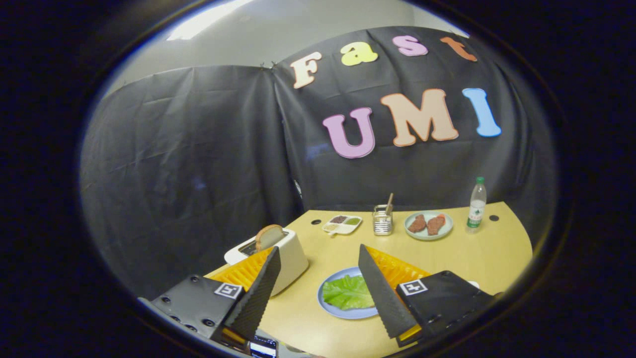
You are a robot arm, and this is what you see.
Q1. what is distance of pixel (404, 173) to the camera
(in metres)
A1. 0.821

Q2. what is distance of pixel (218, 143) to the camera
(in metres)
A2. 0.752

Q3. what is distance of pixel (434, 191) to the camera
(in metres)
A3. 0.752

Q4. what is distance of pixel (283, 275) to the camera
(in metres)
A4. 0.380

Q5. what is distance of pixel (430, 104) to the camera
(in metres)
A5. 0.617

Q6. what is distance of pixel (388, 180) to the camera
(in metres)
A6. 0.882

